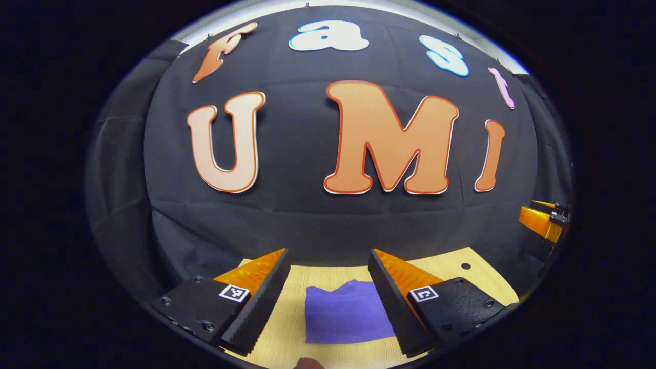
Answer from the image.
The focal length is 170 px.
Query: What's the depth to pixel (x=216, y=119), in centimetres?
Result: 34.2
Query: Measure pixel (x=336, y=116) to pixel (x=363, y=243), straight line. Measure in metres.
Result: 0.435
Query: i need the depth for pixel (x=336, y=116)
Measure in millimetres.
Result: 350
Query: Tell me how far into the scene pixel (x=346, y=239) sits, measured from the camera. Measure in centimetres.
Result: 48.9
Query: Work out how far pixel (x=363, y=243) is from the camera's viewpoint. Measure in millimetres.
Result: 501
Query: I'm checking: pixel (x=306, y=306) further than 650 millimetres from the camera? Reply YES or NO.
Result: NO
